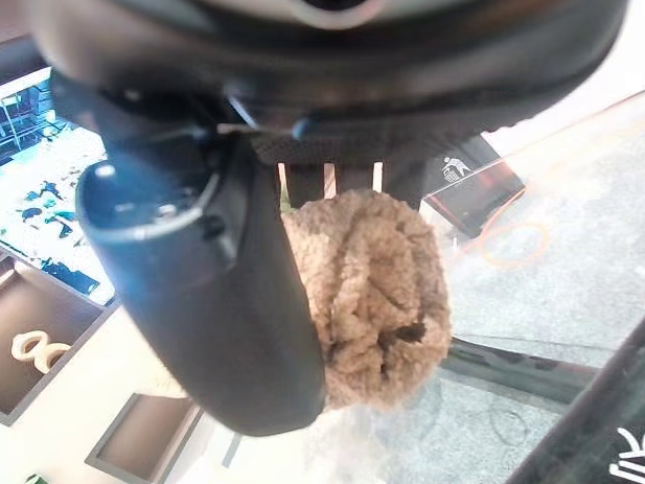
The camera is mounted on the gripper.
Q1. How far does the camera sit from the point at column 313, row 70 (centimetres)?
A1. The depth is 4.9 cm.

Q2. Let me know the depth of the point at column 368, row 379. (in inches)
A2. It's 3.2 in away.

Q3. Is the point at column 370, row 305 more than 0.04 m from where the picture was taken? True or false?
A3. True.

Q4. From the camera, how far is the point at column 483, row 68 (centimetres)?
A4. 5.0 cm or so.

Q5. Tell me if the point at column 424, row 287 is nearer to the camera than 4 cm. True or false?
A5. False.

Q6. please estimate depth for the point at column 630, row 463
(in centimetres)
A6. Roughly 11.8 cm from the viewpoint.

